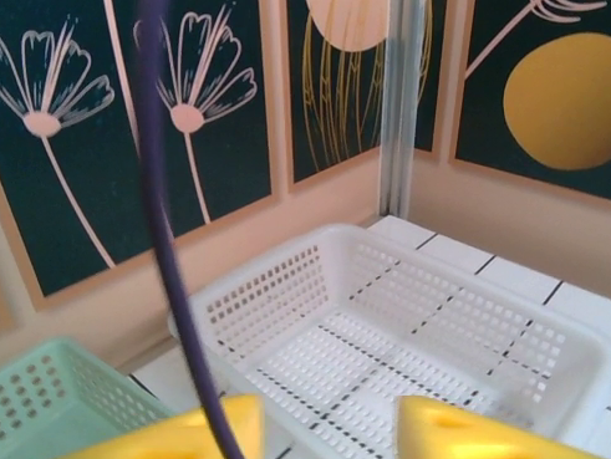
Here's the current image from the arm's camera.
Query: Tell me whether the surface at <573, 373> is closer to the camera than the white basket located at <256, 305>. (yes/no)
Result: Yes.
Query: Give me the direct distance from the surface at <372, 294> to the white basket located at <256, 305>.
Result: My estimate is 150 mm.
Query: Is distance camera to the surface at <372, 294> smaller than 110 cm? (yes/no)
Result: Yes.
